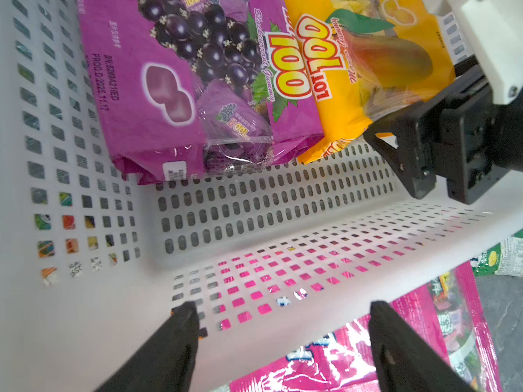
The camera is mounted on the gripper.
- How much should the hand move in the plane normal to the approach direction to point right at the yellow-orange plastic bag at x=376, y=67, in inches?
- Move the gripper 3 in right and 3 in up.
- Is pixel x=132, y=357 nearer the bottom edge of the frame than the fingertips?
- Yes.
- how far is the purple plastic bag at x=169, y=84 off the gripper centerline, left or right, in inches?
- It comes to 3 in left.
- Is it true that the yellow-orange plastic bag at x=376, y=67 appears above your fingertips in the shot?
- Yes.
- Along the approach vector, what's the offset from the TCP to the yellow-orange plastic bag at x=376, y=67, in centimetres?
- 15 cm ahead.
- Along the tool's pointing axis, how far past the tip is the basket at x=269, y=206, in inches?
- I'd say 5 in.
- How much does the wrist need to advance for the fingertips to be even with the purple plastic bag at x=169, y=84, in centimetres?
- 9 cm more.
